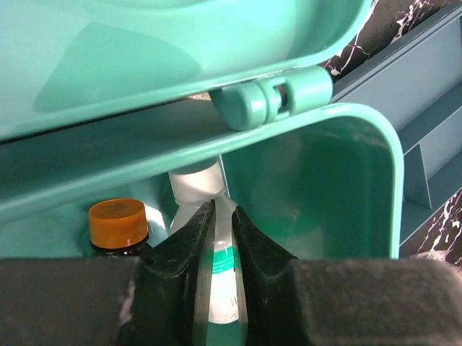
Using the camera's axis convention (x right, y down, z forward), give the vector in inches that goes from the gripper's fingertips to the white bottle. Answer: (-0.6, -0.4, 0.3)
